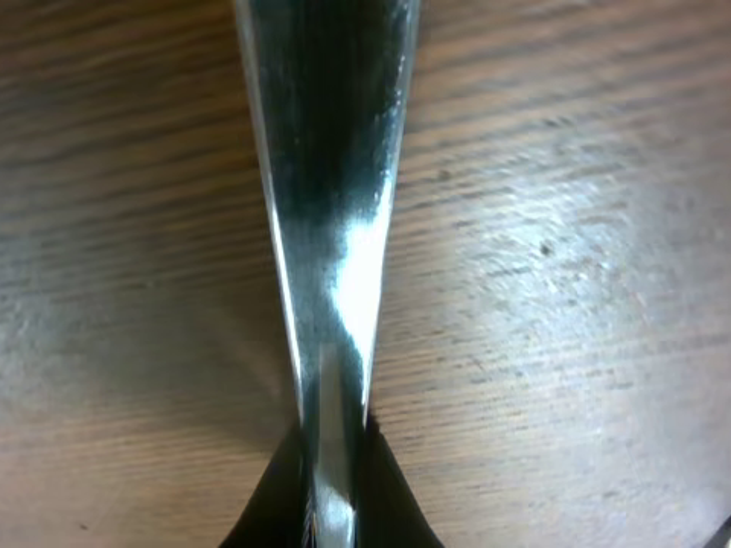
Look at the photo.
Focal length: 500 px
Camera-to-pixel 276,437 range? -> 94 millimeters
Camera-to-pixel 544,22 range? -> 53 millimeters
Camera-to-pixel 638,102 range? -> 60 millimeters
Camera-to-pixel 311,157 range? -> 60 millimeters
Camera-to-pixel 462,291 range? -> 75 millimeters
